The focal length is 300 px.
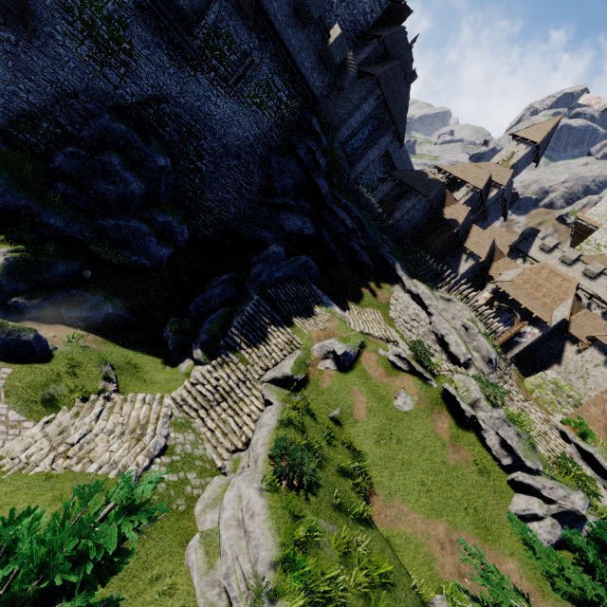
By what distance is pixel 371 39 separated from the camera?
25578 millimetres

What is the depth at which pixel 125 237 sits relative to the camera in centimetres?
1795

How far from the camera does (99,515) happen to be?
219 centimetres

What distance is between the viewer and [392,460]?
14250mm

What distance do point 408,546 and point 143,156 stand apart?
2343 cm

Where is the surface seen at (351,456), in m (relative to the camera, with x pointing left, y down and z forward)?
(-2.17, 6.96, 13.78)

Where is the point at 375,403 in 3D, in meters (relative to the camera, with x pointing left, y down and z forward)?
(-3.83, 5.35, 16.23)

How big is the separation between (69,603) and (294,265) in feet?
69.3

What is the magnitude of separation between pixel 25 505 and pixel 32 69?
2008 cm

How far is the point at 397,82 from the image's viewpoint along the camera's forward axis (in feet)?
84.3

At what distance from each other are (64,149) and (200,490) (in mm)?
18172

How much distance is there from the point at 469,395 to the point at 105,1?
89.7 ft

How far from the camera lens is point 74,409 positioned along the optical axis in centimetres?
1103

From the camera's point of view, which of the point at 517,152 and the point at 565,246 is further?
the point at 565,246

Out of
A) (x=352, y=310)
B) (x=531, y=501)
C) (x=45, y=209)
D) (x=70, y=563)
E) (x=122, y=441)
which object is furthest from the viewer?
(x=352, y=310)

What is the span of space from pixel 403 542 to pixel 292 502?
5.65 metres

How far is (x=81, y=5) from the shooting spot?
587 inches

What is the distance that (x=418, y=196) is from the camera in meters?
31.8

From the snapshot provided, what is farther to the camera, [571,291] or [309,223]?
[571,291]

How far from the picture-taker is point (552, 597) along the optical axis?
11516mm

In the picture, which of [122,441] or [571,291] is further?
[571,291]

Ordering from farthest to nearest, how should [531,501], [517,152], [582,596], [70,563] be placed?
[517,152] → [531,501] → [582,596] → [70,563]

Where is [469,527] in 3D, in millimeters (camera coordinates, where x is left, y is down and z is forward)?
(-7027, 9469, 12812)
